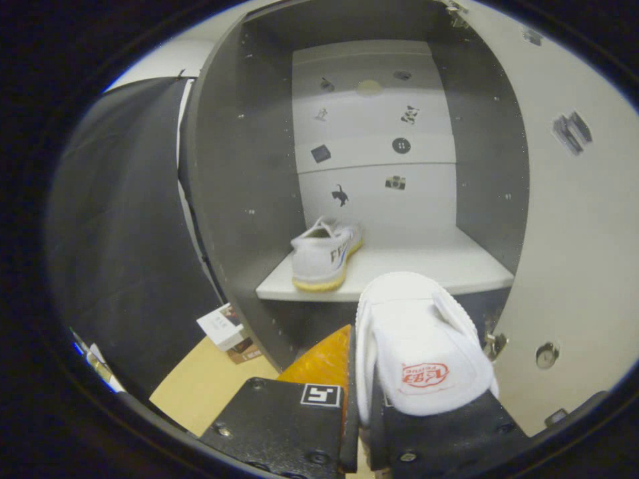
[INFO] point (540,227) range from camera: 12 centimeters
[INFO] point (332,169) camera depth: 44 centimeters
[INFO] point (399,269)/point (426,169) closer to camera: point (399,269)
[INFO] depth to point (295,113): 41 centimeters
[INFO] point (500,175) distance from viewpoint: 19 centimeters
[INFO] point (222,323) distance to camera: 49 centimeters
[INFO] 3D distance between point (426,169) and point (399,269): 27 centimeters
